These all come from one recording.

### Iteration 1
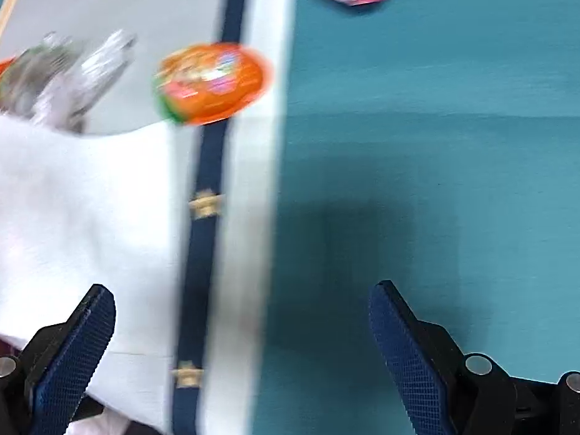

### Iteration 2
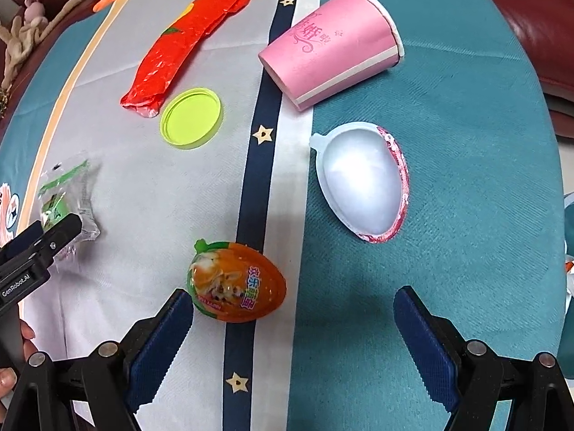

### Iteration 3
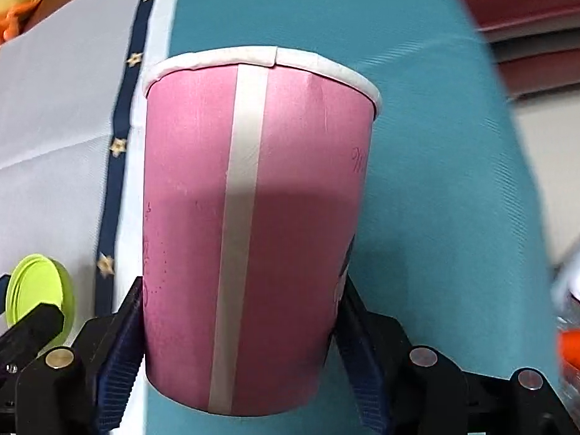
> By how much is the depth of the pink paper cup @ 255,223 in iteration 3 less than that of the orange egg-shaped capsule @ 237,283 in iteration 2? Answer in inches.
3.2 inches
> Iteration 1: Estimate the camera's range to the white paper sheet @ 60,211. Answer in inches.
8.0 inches
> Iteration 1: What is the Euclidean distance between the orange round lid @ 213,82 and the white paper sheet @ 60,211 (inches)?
4.4 inches
